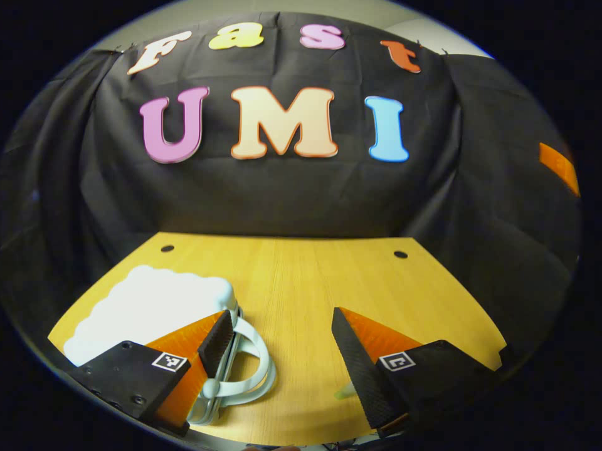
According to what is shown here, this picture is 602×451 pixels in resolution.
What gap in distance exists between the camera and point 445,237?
668 millimetres

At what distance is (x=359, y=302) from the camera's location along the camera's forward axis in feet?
1.410

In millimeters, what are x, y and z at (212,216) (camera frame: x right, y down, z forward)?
(-333, -40, 708)

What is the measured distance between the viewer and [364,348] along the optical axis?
0.276ft

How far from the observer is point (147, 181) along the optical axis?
62.1 centimetres

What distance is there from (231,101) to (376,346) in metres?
0.720

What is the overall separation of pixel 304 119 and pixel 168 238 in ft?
2.304

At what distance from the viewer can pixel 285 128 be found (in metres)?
0.554

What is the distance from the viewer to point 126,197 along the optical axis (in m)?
0.606

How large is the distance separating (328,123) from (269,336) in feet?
2.155

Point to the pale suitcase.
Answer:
(145, 310)

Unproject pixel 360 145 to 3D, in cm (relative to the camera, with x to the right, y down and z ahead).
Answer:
(20.0, -29.4, 58.7)

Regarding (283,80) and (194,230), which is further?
(194,230)

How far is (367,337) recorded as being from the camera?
0.096 metres

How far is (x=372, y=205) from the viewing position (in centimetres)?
69.0

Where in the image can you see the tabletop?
(308, 282)

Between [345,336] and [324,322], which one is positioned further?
[324,322]

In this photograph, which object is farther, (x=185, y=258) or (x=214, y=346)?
(x=185, y=258)

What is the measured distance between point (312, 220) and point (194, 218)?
0.462m
